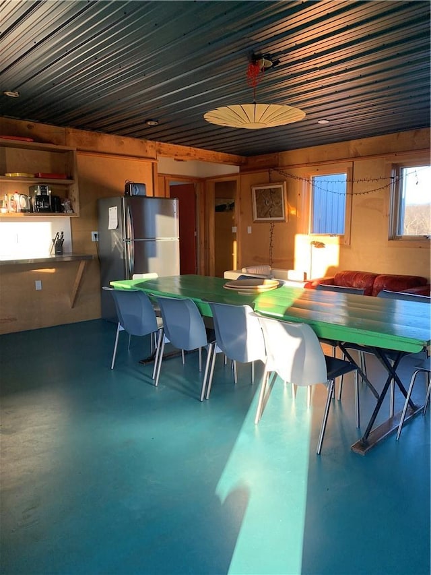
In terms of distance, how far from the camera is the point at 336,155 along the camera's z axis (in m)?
6.22

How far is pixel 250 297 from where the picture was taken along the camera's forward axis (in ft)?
10.7

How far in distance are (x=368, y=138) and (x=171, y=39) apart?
388 centimetres

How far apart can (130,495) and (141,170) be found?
5009 millimetres

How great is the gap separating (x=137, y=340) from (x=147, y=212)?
1.69 metres

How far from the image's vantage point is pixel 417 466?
225cm

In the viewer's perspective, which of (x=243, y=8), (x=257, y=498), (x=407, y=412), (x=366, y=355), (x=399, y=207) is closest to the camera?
(x=257, y=498)

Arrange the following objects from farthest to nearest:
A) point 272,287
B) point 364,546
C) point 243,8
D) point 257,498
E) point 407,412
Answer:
point 272,287
point 407,412
point 243,8
point 257,498
point 364,546

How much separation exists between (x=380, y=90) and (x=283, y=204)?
3.13 meters

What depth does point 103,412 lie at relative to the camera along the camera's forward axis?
294 cm

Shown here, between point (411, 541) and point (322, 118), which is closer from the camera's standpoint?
point (411, 541)

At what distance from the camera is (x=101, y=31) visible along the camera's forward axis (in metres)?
2.73

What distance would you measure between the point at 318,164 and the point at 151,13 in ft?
14.3

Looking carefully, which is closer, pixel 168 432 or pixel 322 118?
pixel 168 432

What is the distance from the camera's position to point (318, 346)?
2.34m

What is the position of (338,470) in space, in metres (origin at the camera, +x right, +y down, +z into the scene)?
(0.65, 0.97, 2.22)

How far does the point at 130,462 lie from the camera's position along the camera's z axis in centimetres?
232

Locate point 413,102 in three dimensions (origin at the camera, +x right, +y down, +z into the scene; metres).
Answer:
(1.97, -1.84, 4.19)

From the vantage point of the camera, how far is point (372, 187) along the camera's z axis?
5812mm

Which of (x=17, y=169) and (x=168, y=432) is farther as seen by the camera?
(x=17, y=169)

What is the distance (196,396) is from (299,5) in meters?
2.65

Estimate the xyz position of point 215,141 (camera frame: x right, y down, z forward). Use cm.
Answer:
(0, -216, 621)

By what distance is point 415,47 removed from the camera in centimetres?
294
